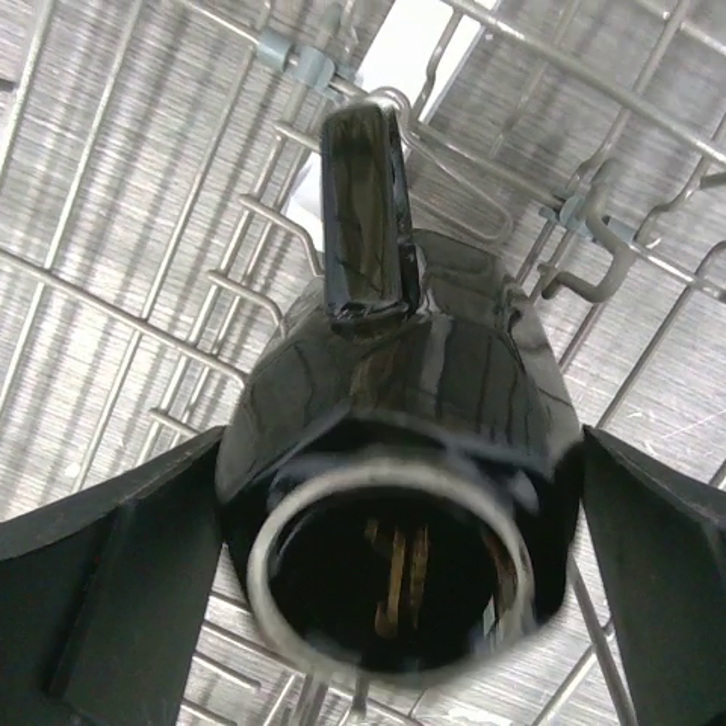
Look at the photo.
- Figure out the distance from the fingertips to the dish rack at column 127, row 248. No need to be exact. Tell me briefly.
- Distance from the fingertips to the dish rack: 0.17 meters.
